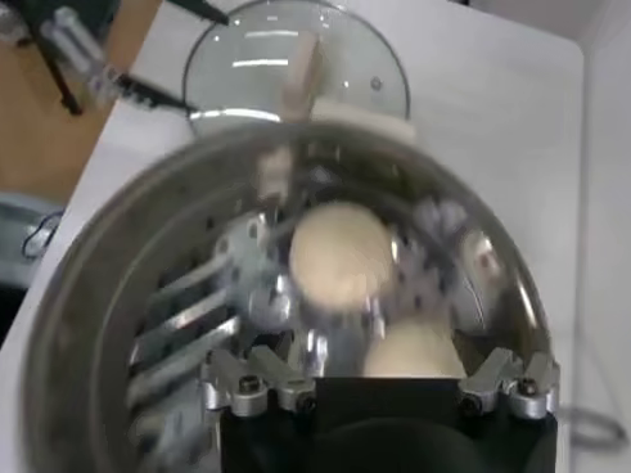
**Question:** Give me the depth of the point at x=453, y=449.
A) 12.1 centimetres
B) 6.0 centimetres
**Answer:** A) 12.1 centimetres

**Question:** The point at x=321, y=283 from the pot seen at x=342, y=252, distance?
A) 6.6 centimetres
B) 4.2 centimetres
C) 2.6 centimetres
D) 10.4 centimetres
**Answer:** C) 2.6 centimetres

**Question:** Compute the norm of the vector from the point at x=257, y=330 to the point at x=453, y=449.
A) 14.2 centimetres
B) 40.2 centimetres
C) 20.1 centimetres
D) 28.4 centimetres
**Answer:** C) 20.1 centimetres

**Question:** Need depth of the pot seen at x=342, y=252 from the camera.
A) 7.9 centimetres
B) 14.9 centimetres
C) 28.3 centimetres
D) 53.9 centimetres
**Answer:** C) 28.3 centimetres

**Question:** At what distance from the camera does the point at x=437, y=220 appear?
A) 29.8 centimetres
B) 49.9 centimetres
**Answer:** A) 29.8 centimetres

**Question:** How far from the camera would you say the point at x=171, y=266 is?
A) 31.8 centimetres
B) 49.5 centimetres
**Answer:** A) 31.8 centimetres

**Question:** What's the distance from my viewpoint to the point at x=321, y=283?
A) 14.4 centimetres
B) 29.0 centimetres
**Answer:** B) 29.0 centimetres

